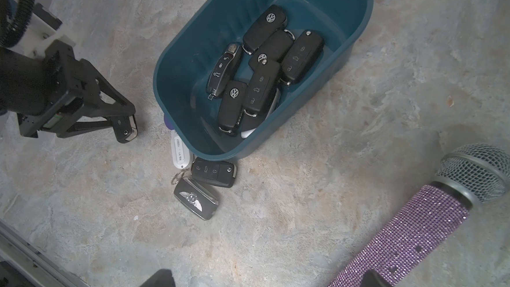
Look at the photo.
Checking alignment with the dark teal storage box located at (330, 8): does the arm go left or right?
right

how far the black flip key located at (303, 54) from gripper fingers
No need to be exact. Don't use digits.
twenty-five centimetres

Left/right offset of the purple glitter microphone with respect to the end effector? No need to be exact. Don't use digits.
right by eighteen centimetres

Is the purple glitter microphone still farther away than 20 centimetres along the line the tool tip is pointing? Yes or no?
no

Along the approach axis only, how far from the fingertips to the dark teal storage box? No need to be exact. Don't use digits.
twenty-six centimetres

